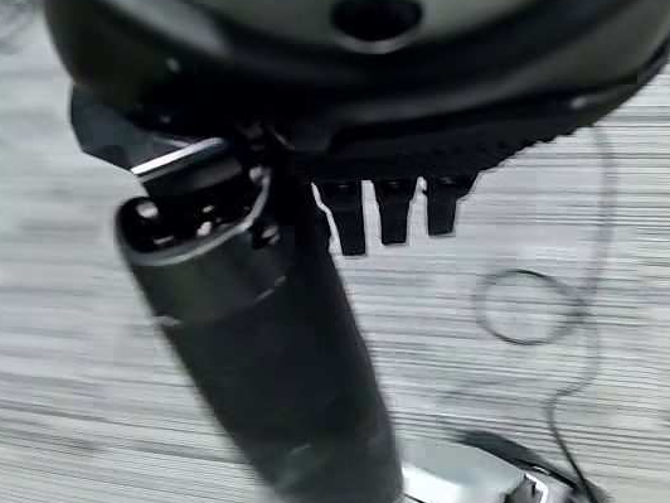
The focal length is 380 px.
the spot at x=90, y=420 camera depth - 713 mm
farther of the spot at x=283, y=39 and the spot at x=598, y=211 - the spot at x=598, y=211
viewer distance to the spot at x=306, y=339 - 72 mm
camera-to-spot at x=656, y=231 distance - 580 mm
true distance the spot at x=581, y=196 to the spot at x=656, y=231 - 124 mm
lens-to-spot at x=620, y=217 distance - 598 mm
